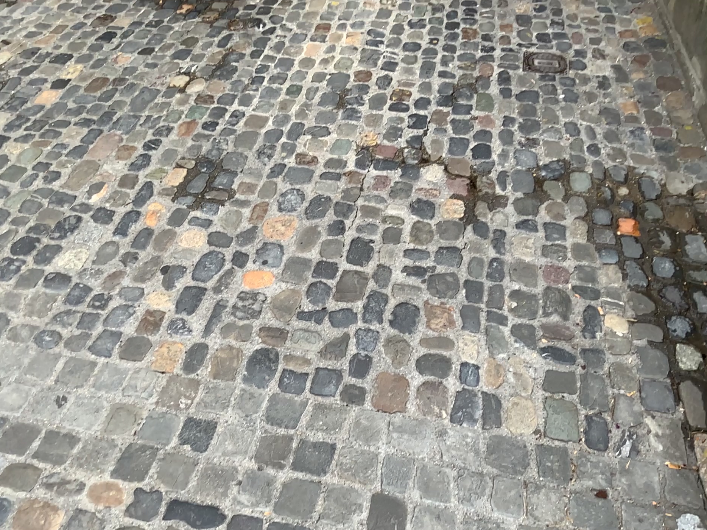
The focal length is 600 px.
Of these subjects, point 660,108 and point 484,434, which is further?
point 660,108

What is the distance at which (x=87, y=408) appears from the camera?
1.63 m

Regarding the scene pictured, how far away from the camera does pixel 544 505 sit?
1.44m

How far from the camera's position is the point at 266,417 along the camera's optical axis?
5.28 feet

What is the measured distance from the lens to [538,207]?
2195 millimetres

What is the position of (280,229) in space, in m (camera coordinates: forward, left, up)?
(2.11, 0.26, 0.12)

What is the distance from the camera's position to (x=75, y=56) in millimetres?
3016

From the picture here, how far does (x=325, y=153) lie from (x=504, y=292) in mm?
952

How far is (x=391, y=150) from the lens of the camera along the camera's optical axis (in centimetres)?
244

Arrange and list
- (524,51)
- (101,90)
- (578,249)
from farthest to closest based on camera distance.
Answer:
1. (524,51)
2. (101,90)
3. (578,249)

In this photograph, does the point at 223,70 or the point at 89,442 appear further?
the point at 223,70

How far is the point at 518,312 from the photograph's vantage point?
6.07 ft

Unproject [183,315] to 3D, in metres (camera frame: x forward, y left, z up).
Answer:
(1.85, 0.52, -0.15)

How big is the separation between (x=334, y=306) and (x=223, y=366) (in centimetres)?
38

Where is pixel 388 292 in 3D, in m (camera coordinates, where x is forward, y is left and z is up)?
(1.91, -0.11, -0.09)

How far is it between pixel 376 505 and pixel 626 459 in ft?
2.11

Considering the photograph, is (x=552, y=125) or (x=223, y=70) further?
(x=223, y=70)

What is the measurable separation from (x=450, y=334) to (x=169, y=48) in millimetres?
2200

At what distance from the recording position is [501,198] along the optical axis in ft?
7.31

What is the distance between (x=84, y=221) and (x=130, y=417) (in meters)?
0.86

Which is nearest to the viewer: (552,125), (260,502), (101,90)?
(260,502)

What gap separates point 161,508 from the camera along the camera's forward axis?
1.42 meters

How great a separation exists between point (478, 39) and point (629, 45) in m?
0.72
